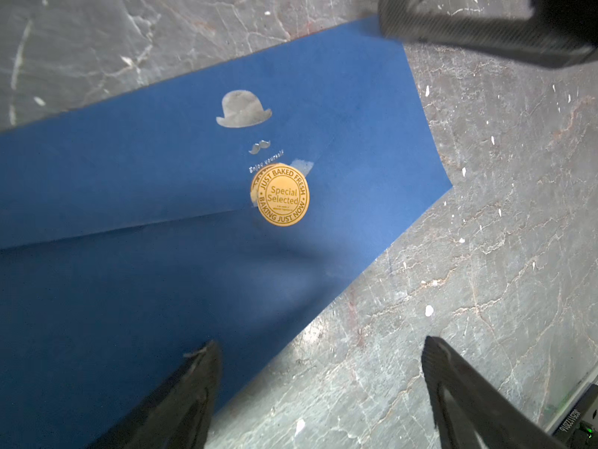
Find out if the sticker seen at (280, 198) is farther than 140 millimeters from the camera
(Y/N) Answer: N
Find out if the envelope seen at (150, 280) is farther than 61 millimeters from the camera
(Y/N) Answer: Y
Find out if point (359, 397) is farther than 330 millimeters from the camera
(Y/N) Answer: N
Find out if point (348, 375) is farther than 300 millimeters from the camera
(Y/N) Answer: N
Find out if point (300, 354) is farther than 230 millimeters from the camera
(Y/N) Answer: N
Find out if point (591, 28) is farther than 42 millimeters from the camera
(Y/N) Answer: Y
